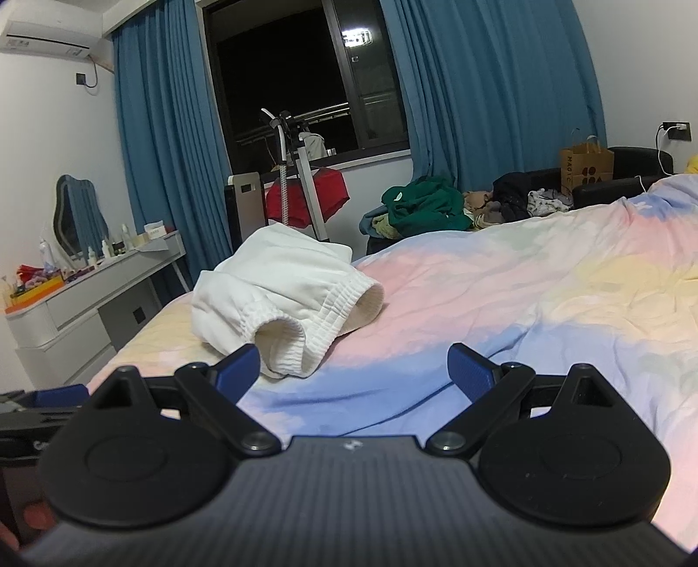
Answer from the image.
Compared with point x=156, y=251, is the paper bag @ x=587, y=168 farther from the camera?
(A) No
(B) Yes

A

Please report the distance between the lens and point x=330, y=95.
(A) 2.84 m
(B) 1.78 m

B

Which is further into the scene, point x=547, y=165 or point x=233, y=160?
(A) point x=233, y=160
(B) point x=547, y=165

A

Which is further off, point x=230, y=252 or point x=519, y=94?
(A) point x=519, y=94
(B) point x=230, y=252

B

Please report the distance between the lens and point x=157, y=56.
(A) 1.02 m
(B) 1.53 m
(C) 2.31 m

B

